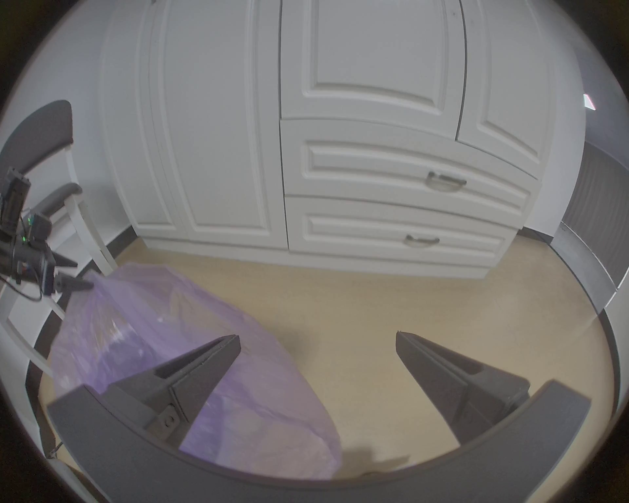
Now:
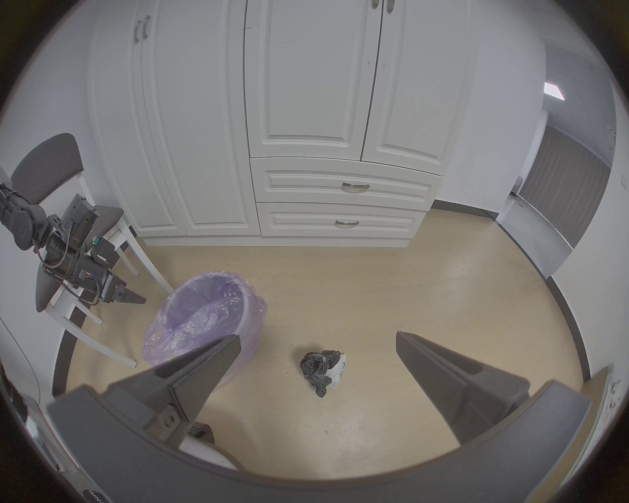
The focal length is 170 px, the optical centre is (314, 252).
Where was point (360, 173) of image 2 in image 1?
[454, 159]
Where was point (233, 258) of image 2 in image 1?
[244, 278]
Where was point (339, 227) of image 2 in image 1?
[409, 246]
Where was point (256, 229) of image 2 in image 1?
[281, 239]
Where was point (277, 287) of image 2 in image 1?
[308, 337]
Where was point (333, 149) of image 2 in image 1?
[418, 114]
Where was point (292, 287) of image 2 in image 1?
[332, 339]
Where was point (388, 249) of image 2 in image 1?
[463, 281]
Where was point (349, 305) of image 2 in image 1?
hidden
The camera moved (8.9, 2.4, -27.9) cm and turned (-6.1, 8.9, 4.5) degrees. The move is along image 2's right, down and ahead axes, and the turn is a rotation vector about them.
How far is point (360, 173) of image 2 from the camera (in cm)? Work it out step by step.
Match in image 1: (454, 159)
Lens distortion: too large to triangulate
Depth by eye ≈ 59.5 cm
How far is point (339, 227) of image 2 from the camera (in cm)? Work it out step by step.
Match in image 1: (409, 246)
Lens distortion: too large to triangulate
Depth by eye ≈ 78.8 cm
